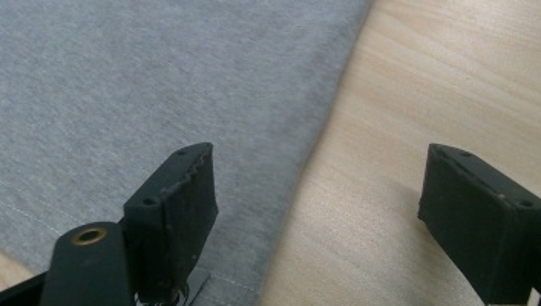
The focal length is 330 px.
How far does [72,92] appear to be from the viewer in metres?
0.16

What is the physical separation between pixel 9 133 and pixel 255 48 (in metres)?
0.12

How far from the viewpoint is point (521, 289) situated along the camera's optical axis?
64 mm

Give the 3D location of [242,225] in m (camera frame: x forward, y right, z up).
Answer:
(0.100, -0.008, -0.021)

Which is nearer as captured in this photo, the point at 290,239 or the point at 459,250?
the point at 459,250

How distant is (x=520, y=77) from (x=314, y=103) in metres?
0.09

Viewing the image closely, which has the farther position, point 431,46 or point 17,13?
point 17,13

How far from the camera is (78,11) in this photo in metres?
0.19

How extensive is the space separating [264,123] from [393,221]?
0.205 ft

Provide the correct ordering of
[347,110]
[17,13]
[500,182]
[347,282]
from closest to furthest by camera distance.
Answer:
[500,182] → [347,282] → [347,110] → [17,13]

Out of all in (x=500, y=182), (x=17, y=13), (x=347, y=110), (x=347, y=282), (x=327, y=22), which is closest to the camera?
(x=500, y=182)

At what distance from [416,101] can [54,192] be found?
151mm

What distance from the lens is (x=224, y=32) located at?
6.41 inches

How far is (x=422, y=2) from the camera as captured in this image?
0.16 meters

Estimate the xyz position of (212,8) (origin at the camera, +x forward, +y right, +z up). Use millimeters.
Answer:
(172, -30, 75)

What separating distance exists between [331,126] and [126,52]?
0.11 metres

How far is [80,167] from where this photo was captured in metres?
0.14

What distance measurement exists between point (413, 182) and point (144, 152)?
0.11 meters

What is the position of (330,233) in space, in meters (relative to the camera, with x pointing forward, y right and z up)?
(0.114, 0.021, -0.027)

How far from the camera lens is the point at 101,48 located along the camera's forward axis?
0.569 feet

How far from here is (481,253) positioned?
0.07 meters

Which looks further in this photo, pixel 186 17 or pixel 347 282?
pixel 186 17

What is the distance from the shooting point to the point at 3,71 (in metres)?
0.18
